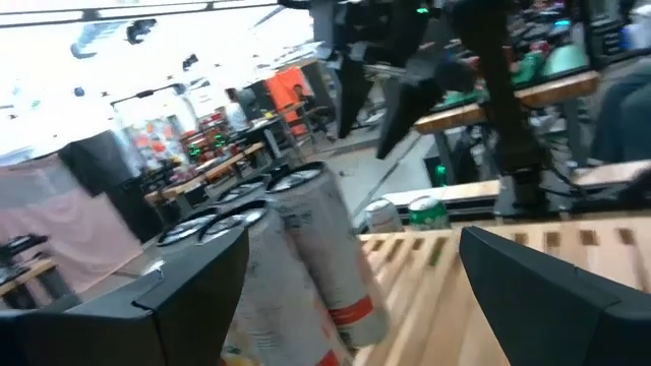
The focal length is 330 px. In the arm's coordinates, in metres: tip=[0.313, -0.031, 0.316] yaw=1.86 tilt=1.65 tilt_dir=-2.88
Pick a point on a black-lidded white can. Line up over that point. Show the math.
Black-lidded white can: at (281, 318)
Spot straight below the gripper: below the image
Offset right in the image ≈ -0.066 m
Offset up in the image ≈ 0.075 m
Image right, in the arm's axes = (cos(yaw), sin(yaw)) = (cos(1.86), sin(1.86)) = (-0.285, 0.958)
Image up, in the arm's axes = (-sin(yaw), cos(yaw)) = (-0.958, -0.285)
Move = offset right × image right + offset up × image up = -0.066 × (-0.285, 0.958) + 0.075 × (-0.958, -0.285) = (-0.053, -0.085) m
Goal = tip + move = (0.313, -0.031) + (-0.053, -0.085) = (0.260, -0.116) m
Distance to move = √((-0.053)² + (-0.085)²) = 0.100 m
Lined up already (within 0.02 m)? 0.100 ≥ 0.02, so no
